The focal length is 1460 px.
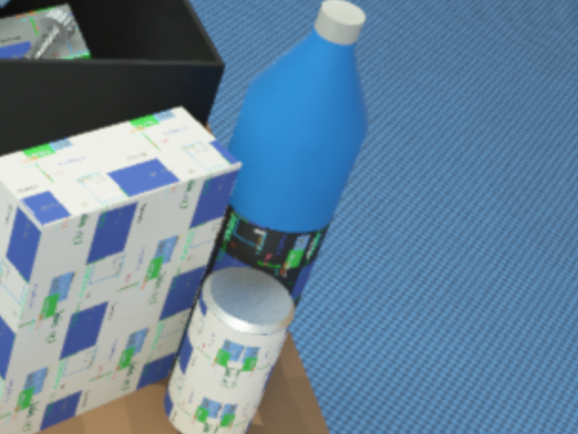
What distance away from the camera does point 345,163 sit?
1002mm

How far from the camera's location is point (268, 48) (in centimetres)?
276.1

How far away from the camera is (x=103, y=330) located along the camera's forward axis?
0.992 meters

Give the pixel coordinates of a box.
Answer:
(80, 271)

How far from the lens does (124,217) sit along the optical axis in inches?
36.23

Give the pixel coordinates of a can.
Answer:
(228, 355)

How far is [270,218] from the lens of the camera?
1.015m
